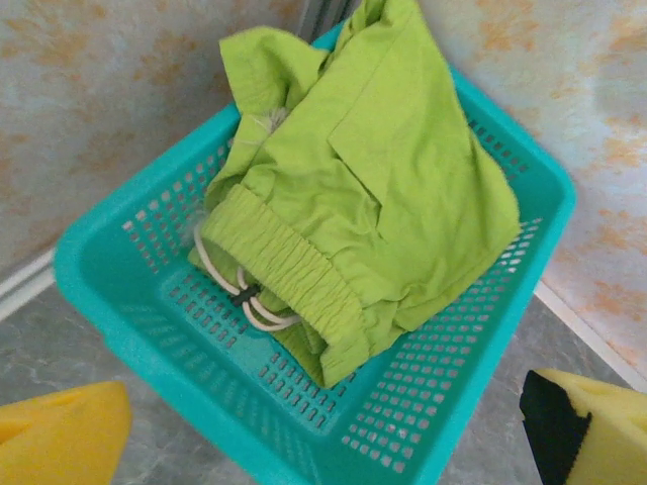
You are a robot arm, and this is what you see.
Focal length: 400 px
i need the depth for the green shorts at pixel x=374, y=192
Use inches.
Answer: 12.8 inches from the camera.
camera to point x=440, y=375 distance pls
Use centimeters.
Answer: Looks like 28.9 centimeters.
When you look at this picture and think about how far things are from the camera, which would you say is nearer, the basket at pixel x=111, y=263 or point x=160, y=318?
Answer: Looks like the basket at pixel x=111, y=263.
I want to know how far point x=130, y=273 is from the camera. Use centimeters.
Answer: 28.5 centimeters, roughly.
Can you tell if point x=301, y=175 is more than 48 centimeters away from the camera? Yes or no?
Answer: no
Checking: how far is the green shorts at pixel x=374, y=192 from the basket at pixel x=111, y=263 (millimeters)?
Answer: approx 200 millimeters
